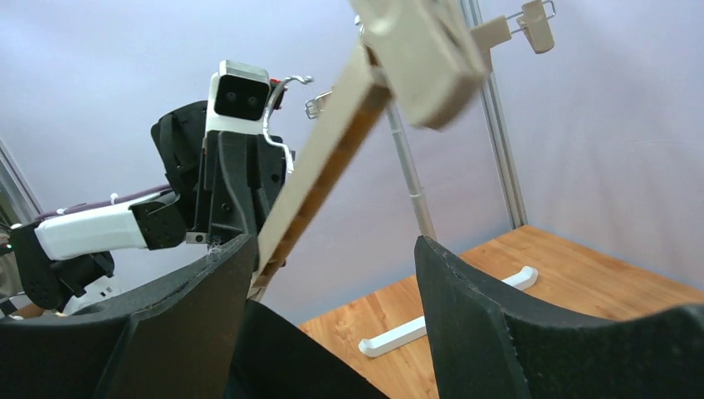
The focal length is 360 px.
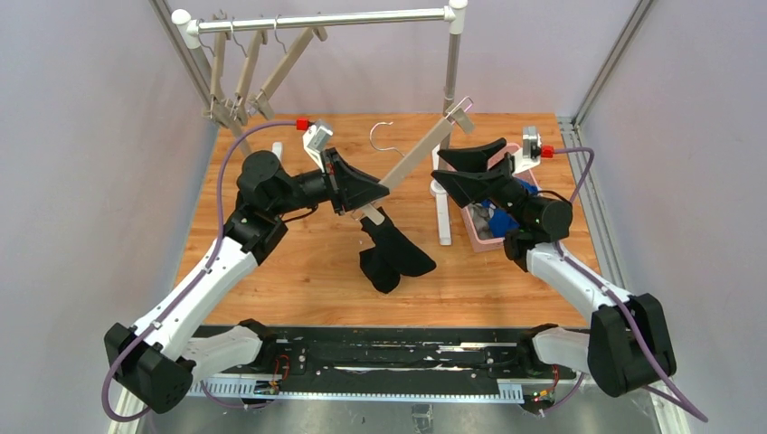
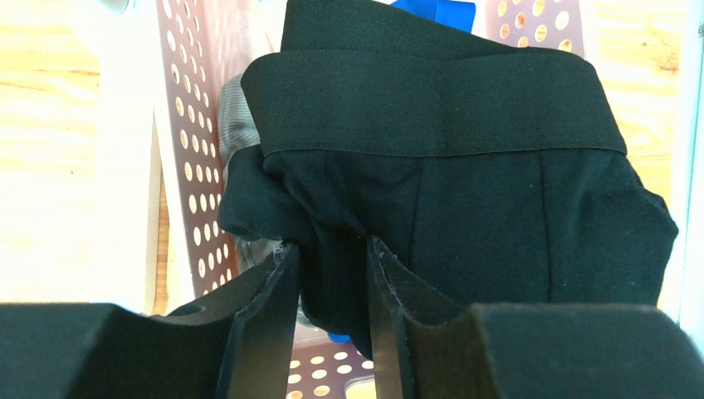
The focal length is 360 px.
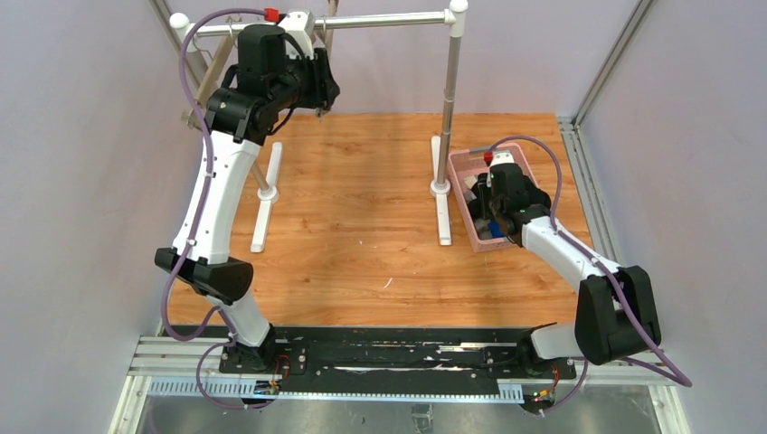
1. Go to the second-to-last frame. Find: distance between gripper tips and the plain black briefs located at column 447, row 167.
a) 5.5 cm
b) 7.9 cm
a) 5.5 cm
